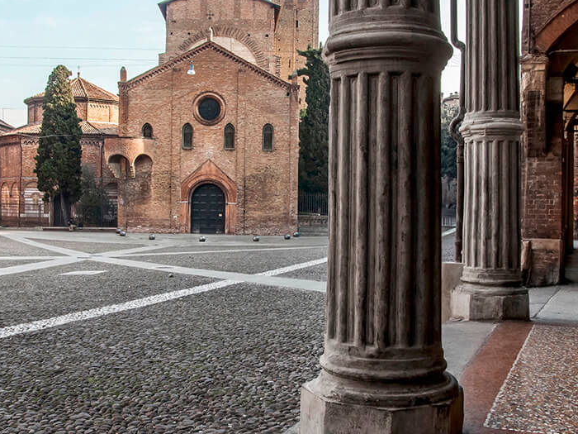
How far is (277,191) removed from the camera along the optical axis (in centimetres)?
3324

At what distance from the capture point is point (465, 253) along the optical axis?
6.06 meters

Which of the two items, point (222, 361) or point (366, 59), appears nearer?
point (366, 59)

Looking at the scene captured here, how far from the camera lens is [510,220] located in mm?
5907

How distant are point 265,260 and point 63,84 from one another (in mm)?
26646

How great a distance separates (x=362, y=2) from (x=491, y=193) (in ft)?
11.9

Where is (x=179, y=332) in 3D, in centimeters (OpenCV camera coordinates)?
(-96, 101, 573)

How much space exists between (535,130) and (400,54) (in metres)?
7.32

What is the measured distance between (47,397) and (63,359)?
3.26 feet

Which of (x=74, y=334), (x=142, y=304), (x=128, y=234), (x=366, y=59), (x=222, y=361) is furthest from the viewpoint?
(x=128, y=234)

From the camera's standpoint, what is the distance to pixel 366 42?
2563mm

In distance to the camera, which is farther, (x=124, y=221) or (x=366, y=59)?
(x=124, y=221)

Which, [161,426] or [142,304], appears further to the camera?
[142,304]

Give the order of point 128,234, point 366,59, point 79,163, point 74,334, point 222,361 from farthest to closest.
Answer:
point 79,163
point 128,234
point 74,334
point 222,361
point 366,59

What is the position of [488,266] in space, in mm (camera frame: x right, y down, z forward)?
(1754, 438, 5901)

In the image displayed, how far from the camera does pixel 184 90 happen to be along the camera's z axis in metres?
33.1

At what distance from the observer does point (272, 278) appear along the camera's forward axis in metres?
10.6

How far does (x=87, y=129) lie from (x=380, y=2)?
39577mm

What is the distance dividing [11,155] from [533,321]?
40.8m

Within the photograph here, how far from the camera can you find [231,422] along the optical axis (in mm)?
3258

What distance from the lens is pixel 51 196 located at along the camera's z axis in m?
36.0

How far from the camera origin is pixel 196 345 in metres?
5.16

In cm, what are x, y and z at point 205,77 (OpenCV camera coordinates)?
(-421, -700, 3305)
